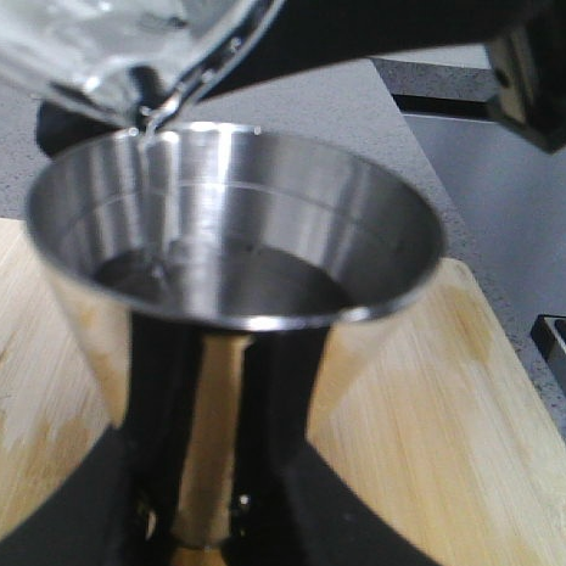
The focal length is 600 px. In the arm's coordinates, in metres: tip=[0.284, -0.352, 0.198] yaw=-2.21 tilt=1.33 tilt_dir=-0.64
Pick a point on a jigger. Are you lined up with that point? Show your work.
Jigger: pixel (233, 286)
Where the gripper would land, going straight down: (200, 438)
Error right in the picture ≈ 0.004 m
Error up in the picture ≈ -0.002 m
Picture right, in the arm's axes = (cos(yaw), sin(yaw)) = (cos(-2.21), sin(-2.21)) = (-0.597, -0.803)
Picture up, in the arm's axes = (-sin(yaw), cos(yaw)) = (0.803, -0.597)
Move = error right × picture right + error up × picture up = 0.004 × (-0.597, -0.803) + (-0.002) × (0.803, -0.597) = (-0.004, -0.002) m
New position = tip + move = (0.284, -0.352) + (-0.004, -0.002) = (0.280, -0.354) m
Length of the move = √((-0.004)² + (-0.002)²) = 0.004 m
Lined up (within 0.02 m)? 0.004 < 0.02, so yes
